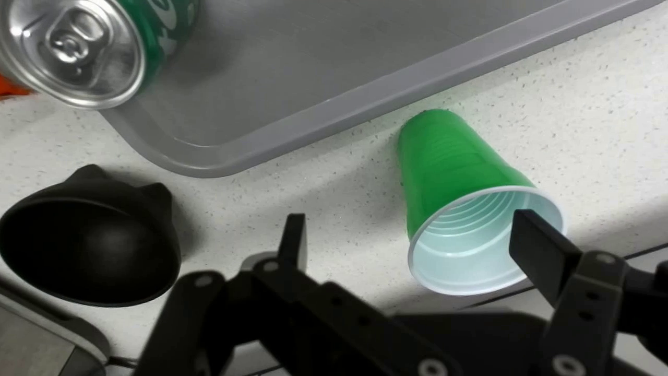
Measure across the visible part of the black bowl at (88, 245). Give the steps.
True size ~ 11.7 cm
Opposite edges: (90, 165), (90, 305)
Apparent size = 305 - 165 = 140 px
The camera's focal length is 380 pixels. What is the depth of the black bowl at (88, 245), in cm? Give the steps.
Depth = focal length * true size / apparent size = 380 * 11.7 / 140 = 31.8 cm
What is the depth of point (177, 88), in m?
0.27
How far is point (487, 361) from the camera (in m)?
0.08
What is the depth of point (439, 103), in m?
0.29
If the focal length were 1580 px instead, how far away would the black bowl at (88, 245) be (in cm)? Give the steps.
Depth = focal length * true size / apparent size = 1580 * 11.7 / 140 = 132.0 cm
